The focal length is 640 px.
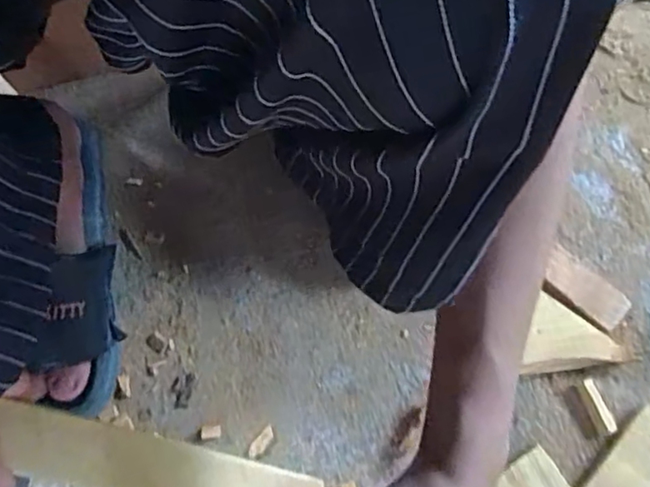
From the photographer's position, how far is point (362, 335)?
0.527 meters

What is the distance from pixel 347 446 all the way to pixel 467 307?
23.3cm

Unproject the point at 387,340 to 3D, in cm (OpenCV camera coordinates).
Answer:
(5.1, 7.8, 52.5)

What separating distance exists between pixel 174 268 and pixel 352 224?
0.274 metres

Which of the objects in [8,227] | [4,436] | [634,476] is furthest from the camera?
[634,476]

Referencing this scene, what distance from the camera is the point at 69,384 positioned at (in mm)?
471

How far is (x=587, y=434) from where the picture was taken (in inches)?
20.04

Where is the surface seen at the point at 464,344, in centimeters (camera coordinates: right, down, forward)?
(6.8, 4.9, 31.5)

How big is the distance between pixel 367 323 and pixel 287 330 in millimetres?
67

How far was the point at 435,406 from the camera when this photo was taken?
1.066 feet

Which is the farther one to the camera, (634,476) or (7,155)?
(634,476)

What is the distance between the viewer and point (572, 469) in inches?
19.68

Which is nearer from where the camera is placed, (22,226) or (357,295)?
(22,226)

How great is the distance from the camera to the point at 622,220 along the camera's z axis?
0.555 m

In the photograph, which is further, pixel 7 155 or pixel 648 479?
pixel 648 479

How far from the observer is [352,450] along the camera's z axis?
504mm

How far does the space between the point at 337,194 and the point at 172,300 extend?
0.267 metres

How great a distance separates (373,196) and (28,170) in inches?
7.12

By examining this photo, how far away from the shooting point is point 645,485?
49.3 centimetres

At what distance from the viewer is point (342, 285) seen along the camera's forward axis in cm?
53.6

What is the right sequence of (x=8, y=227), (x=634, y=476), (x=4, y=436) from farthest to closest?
(x=634, y=476), (x=4, y=436), (x=8, y=227)

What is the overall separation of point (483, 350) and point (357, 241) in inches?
3.15

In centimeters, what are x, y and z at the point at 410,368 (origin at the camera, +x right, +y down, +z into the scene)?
(6.9, 9.9, 52.0)
